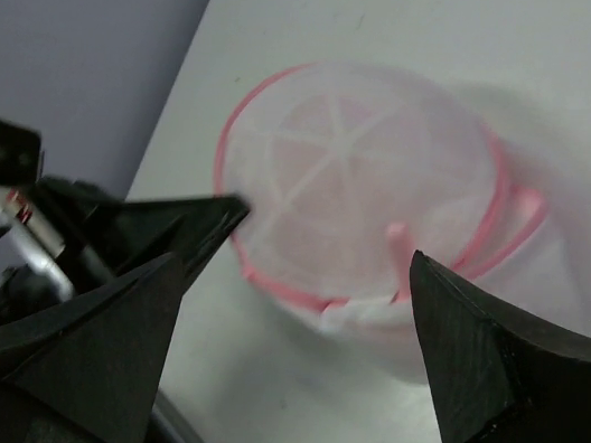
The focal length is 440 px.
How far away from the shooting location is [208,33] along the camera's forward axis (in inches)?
23.64

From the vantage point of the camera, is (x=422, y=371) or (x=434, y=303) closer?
(x=434, y=303)

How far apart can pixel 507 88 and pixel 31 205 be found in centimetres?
32.1

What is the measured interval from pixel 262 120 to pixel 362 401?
8.41 inches

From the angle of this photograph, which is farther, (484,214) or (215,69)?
(215,69)

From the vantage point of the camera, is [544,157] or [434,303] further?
[544,157]

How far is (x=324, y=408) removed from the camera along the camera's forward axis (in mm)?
343

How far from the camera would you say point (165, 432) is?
43.4cm

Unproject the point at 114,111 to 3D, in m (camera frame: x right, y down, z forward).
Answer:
(-0.260, -0.159, 0.637)

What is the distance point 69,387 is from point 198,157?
47.4 cm

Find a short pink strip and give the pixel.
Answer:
(396, 250)

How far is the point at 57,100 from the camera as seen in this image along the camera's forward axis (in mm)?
583

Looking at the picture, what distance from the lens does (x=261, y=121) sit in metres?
0.266

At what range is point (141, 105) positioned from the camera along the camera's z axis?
661mm

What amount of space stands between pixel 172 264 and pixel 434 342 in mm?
83

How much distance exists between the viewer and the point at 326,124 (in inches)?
9.95

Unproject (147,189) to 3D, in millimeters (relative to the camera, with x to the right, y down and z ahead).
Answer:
(-199, -43, 596)

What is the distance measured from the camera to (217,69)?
561 millimetres

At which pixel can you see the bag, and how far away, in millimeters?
(357, 169), 242 millimeters
